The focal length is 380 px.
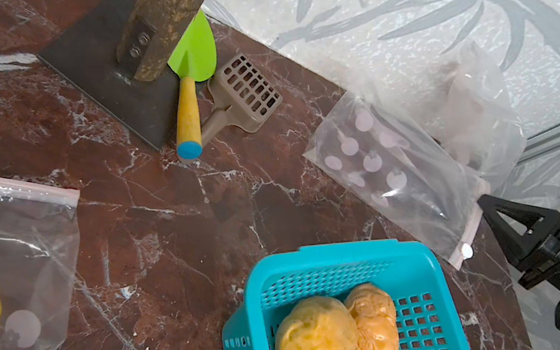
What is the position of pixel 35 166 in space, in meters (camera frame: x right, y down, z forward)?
(-0.210, -0.007, 0.306)

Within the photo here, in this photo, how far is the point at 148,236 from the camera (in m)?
0.347

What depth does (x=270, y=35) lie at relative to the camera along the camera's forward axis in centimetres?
58.4

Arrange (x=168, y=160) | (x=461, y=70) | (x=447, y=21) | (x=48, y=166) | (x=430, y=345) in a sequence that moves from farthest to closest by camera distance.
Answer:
(x=461, y=70), (x=447, y=21), (x=430, y=345), (x=168, y=160), (x=48, y=166)

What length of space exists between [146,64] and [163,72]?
48 millimetres

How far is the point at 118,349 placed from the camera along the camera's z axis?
298 millimetres

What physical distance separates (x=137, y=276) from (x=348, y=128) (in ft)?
1.163

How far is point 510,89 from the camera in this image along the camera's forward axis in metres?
0.736

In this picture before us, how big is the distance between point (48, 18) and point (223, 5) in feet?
0.819

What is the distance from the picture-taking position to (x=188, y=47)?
0.456 m

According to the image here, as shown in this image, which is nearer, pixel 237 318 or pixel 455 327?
pixel 237 318

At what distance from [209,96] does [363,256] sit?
25.0cm

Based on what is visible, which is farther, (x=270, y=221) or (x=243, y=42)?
(x=243, y=42)

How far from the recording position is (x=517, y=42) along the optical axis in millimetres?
639

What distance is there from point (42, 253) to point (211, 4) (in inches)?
15.40

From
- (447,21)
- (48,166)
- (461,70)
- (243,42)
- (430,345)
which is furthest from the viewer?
(461,70)

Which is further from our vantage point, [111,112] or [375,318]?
[375,318]

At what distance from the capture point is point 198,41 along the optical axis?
46.1 centimetres

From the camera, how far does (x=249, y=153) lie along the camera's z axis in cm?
46.6

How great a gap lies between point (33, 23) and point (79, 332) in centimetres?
27.7

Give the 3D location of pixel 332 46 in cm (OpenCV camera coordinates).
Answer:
(8.2, -19.7, 61.8)

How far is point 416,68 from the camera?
0.671 m

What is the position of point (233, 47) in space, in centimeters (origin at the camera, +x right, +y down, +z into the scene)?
(-6.7, -16.6, 51.8)
